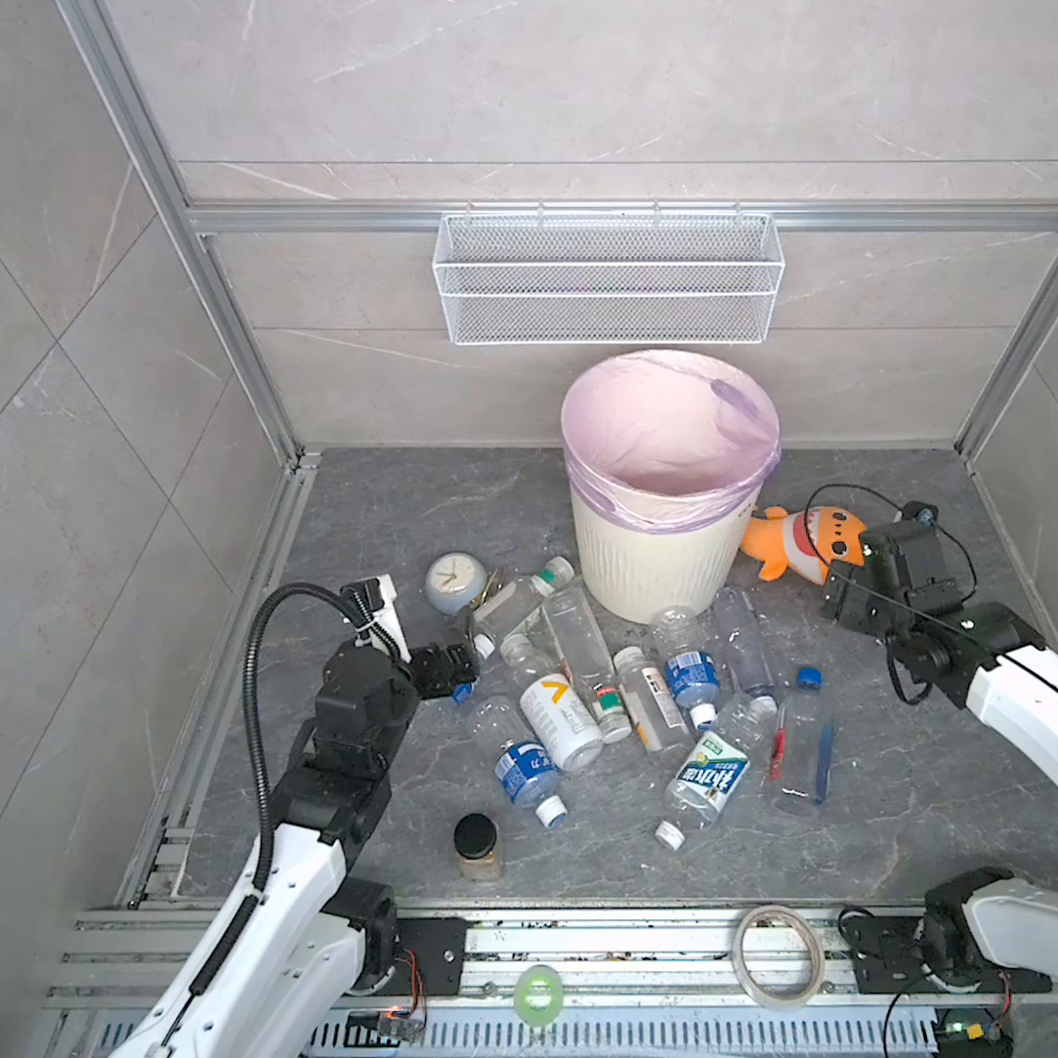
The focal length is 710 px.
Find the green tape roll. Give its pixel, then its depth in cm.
(538, 992), 73.8 cm
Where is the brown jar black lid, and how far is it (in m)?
(474, 836), 0.738 m
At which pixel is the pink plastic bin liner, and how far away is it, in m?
(657, 442), 1.029 m
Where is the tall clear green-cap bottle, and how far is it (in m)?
(570, 616), 1.014 m
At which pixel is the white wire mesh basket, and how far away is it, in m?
(491, 289), 0.952 m
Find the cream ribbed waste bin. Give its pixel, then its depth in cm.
(628, 570), 90.0 cm
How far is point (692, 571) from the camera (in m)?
0.900
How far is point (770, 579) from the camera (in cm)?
104.5
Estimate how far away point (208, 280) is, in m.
0.974
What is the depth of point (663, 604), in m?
0.956
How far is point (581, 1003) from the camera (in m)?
0.731
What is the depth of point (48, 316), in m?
0.724
